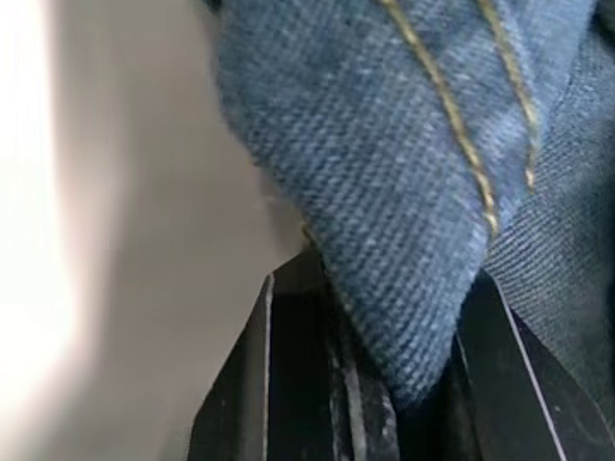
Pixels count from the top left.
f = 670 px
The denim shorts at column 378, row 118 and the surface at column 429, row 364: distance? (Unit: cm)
2.4 centimeters
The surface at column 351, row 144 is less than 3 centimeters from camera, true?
nope
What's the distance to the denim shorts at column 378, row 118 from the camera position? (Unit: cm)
6.1 centimeters
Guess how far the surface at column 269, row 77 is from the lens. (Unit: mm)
63 millimeters
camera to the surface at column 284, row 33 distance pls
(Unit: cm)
6.2 centimeters
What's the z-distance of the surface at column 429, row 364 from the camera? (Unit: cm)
6.5 centimeters
